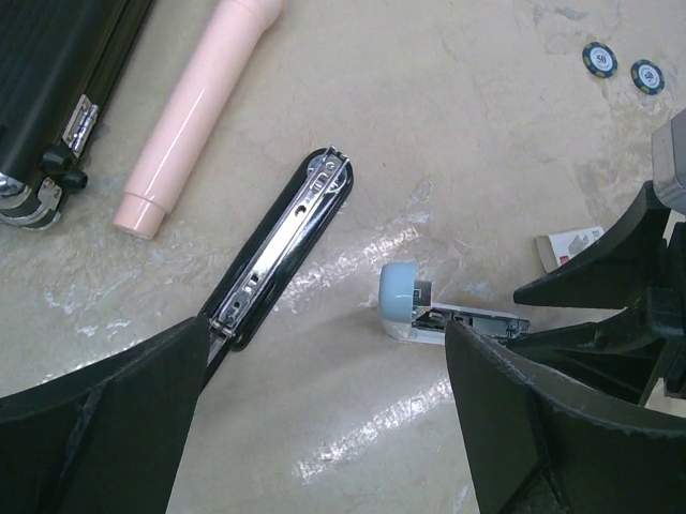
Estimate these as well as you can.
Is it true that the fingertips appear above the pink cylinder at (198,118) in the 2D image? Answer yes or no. no
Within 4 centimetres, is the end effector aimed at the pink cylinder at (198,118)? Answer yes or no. no
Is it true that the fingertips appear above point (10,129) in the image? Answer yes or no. no
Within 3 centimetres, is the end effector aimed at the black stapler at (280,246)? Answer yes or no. no
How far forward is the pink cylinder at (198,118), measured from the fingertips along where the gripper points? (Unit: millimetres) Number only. 168
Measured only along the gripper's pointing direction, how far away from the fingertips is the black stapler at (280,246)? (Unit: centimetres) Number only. 10.2
